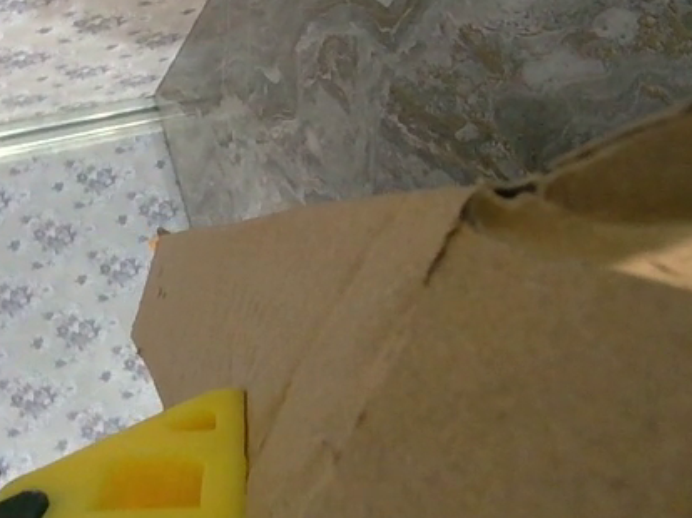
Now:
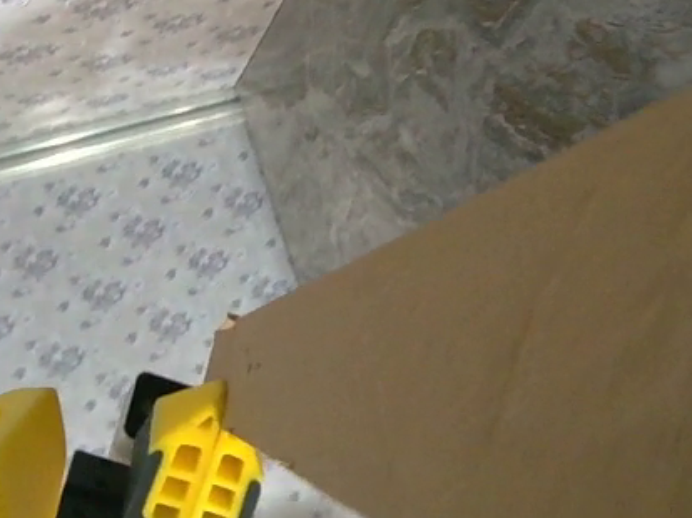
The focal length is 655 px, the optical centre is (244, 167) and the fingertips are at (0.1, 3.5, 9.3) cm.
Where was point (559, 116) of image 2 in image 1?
[444, 114]
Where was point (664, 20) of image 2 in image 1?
[529, 25]
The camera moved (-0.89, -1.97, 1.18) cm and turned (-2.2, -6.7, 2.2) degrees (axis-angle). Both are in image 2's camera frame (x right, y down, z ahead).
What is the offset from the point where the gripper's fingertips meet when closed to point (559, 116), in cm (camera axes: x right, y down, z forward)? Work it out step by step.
Same point in image 1: (444, 114)
Lens distortion: small
Corrected for the turn = (444, 114) rotated by (2.2, 6.7, -2.2) degrees = (529, 76)
Disparity in y = 76 − 116 = -40 px
Pixels from centre = 76 − 167 = -91 px
Depth = (focal length × move down − pixels from centre × move ahead) / disparity = (655 × (-1.97) − (-91) × 1.18) / (-40) = (-1290.35 − (-107.38)) / (-40) = -1182.97 / (-40) = 29.6 cm
Right of the camera ≈ 14.3 cm
Down from the camera ≈ -2.4 cm
From the fingertips = (right, down, depth) − fingertips = (14.3, -2.4, 29.6) − (0.1, 3.5, 9.3) = (14.2, -5.9, 20.3) cm
Would closing now pinch that exact spot? no
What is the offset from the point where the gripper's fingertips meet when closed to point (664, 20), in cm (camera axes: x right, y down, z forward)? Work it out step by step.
Same point in image 1: (529, 25)
Lens distortion: small
Corrected for the turn = (529, 25) rotated by (2.2, 6.7, -2.2) degrees = (622, -24)
Disparity in y = -24 − 20 = -44 px
Pixels from centre = -24 − 167 = -191 px
Depth = (focal length × move down − pixels from centre × move ahead) / disparity = (655 × (-1.97) − (-191) × 1.18) / (-44) = (-1290.35 − (-225.38)) / (-44) = -1064.97 / (-44) = 24.2 cm
Right of the camera ≈ 15.7 cm
Down from the camera ≈ -5.5 cm
From the fingertips = (right, down, depth) − fingertips = (15.7, -5.5, 24.2) − (0.1, 3.5, 9.3) = (15.6, -9.0, 14.9) cm
Would closing now pinch that exact spot? no
